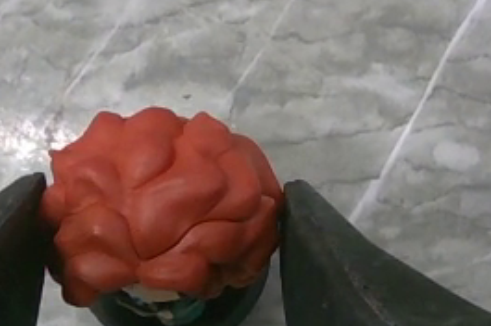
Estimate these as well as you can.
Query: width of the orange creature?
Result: The estimated width of the orange creature is 4.3 cm.
